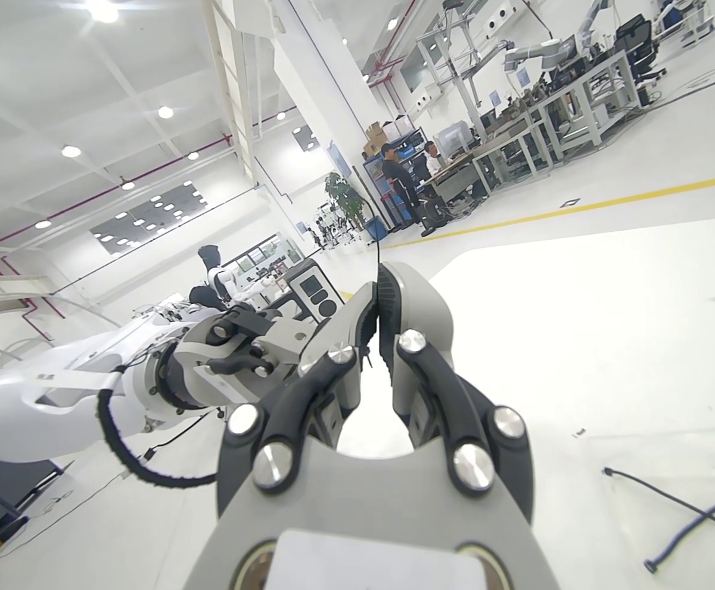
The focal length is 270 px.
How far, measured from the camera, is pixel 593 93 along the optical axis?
3064 mm

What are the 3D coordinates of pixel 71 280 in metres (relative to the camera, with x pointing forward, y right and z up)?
(5.717, -5.613, 0.324)

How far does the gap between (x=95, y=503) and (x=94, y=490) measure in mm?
364

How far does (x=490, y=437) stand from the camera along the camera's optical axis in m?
0.067

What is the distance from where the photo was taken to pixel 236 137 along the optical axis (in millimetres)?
6423

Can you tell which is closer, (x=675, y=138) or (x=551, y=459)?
(x=551, y=459)

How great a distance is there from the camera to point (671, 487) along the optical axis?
0.175 m

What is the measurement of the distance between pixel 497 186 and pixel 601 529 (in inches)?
183.78

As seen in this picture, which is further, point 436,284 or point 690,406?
point 436,284

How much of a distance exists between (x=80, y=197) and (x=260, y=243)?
11.076 feet

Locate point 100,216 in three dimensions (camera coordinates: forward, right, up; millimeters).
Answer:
(5879, -5312, 1665)

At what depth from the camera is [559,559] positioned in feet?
0.609

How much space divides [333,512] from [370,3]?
7.064 m

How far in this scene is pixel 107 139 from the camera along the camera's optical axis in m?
4.960

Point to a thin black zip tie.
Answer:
(378, 248)

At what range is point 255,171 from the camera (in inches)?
260.95

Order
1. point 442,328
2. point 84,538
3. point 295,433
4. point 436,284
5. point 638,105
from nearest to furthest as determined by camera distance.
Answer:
1. point 295,433
2. point 442,328
3. point 436,284
4. point 84,538
5. point 638,105

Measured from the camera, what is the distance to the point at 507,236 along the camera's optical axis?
7.817 ft
